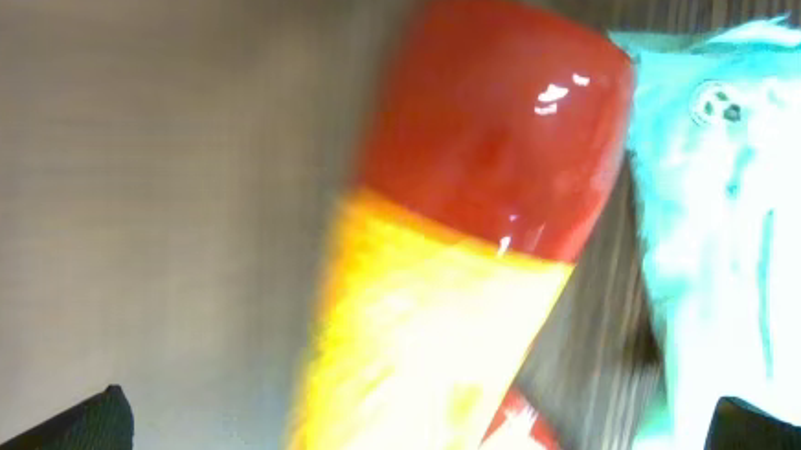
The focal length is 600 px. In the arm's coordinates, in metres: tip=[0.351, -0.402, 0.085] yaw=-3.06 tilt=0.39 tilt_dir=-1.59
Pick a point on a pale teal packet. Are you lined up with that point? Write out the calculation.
Pale teal packet: at (774, 191)
Spot straight below the gripper: (407, 310)
Gap right in the image: about 0.095 m
Gap up in the image: about 0.036 m
Image right, in the arm's axes = (cos(yaw), sin(yaw)) = (cos(-3.06), sin(-3.06)) = (-0.997, -0.082)
Image up, in the arm's axes = (-sin(yaw), cos(yaw)) = (0.082, -0.997)
Move = gap right * image right + gap up * image up = 0.095 * (-0.997, -0.082) + 0.036 * (0.082, -0.997) = (-0.092, -0.044) m
Goal = tip + move = (0.351, -0.402) + (-0.092, -0.044) = (0.259, -0.446) m
Distance to move = sqrt((-0.092)^2 + (-0.044)^2) = 0.102 m
Lined up (within 0.02 m)? 0.102 >= 0.02, so no
